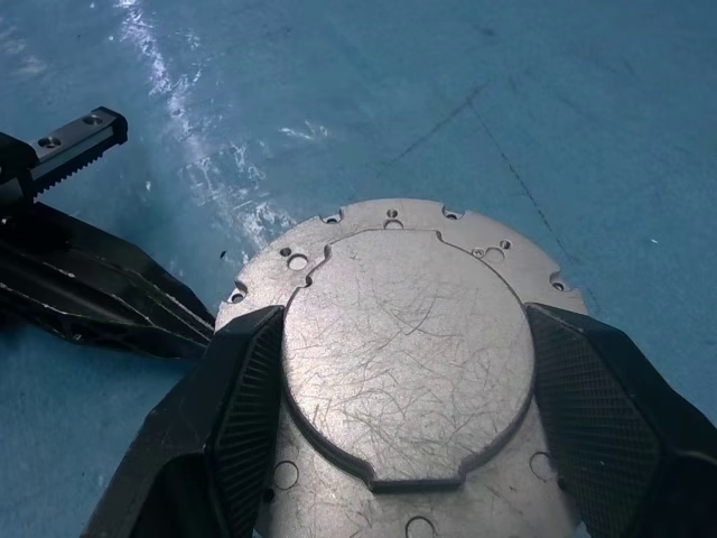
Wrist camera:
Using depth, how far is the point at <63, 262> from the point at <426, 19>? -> Approximately 0.215 m.
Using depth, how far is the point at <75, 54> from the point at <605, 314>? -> Approximately 0.287 m.
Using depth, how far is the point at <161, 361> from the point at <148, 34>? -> Approximately 0.194 m.
